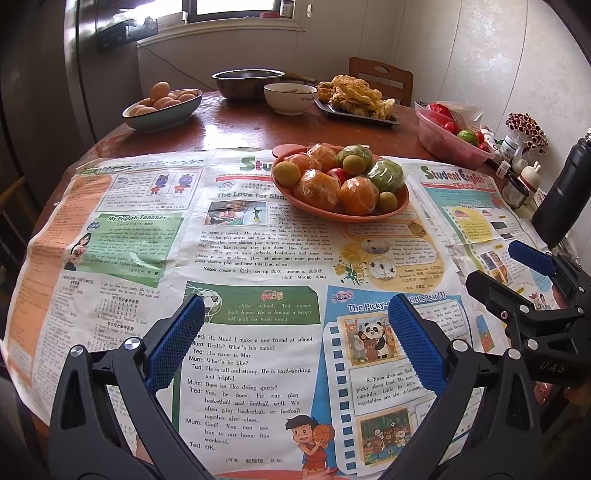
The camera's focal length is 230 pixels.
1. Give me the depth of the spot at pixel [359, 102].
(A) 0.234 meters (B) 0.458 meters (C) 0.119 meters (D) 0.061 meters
B
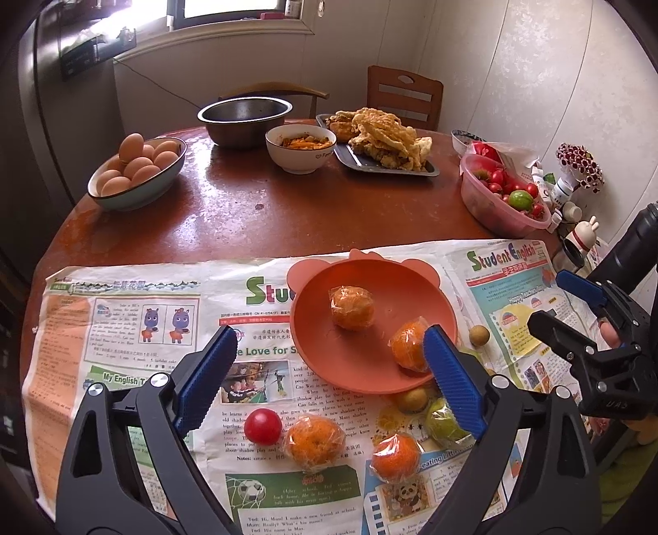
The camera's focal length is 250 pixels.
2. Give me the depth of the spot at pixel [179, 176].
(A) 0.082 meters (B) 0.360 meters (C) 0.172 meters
B
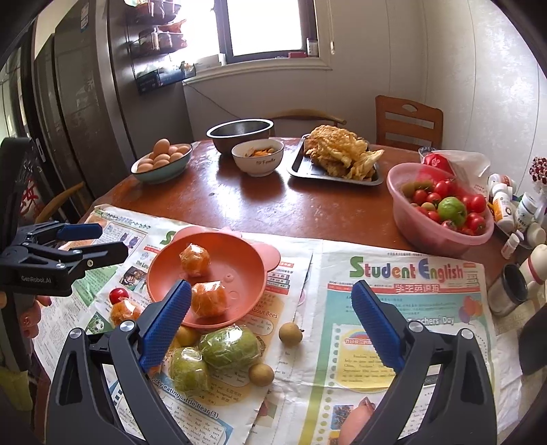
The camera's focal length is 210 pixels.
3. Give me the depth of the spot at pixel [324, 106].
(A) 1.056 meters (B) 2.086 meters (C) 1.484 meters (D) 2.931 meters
A
